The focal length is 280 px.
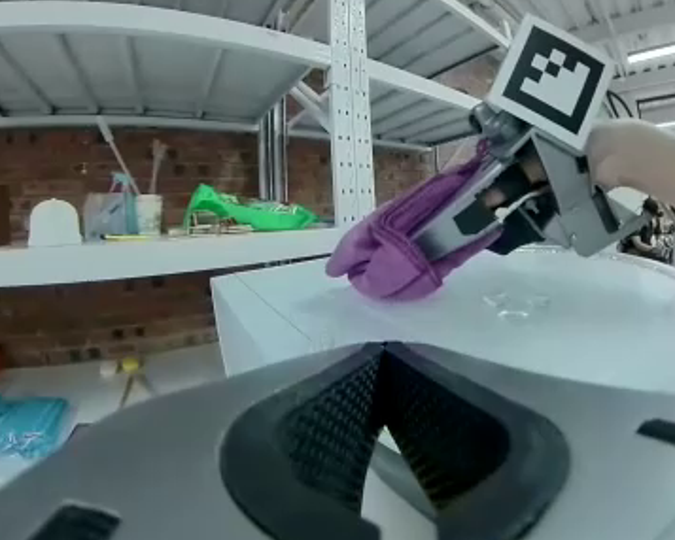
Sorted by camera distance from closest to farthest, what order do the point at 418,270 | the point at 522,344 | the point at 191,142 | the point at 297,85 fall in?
1. the point at 522,344
2. the point at 418,270
3. the point at 297,85
4. the point at 191,142

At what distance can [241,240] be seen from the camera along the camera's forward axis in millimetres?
515

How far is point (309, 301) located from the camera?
0.252 metres

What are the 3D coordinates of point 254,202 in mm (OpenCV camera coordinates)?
(-185, -143, 613)

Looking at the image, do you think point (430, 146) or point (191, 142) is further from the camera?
point (430, 146)

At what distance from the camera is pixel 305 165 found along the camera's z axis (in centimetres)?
125.6

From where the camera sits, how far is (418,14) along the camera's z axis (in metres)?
0.823

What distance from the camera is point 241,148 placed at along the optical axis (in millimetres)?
1094

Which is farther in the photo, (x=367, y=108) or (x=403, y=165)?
(x=403, y=165)

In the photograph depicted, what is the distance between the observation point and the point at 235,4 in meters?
0.774

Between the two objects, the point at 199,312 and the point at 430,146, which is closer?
the point at 199,312

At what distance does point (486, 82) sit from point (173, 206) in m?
2.661

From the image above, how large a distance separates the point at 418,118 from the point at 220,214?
0.907 metres

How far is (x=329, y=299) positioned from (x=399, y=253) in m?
0.077

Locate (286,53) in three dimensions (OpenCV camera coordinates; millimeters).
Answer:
(-121, -439, 486)

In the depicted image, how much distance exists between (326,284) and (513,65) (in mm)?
252

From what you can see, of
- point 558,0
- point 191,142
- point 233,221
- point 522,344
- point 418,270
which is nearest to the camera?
point 522,344

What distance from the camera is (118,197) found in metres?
0.585

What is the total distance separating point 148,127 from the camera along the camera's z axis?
35.50 inches

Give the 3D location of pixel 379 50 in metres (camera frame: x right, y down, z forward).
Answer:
(0.182, -1.091, 1.144)

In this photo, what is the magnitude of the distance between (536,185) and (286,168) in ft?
3.588

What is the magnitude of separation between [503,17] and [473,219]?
251.3 centimetres

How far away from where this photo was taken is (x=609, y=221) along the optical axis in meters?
0.147
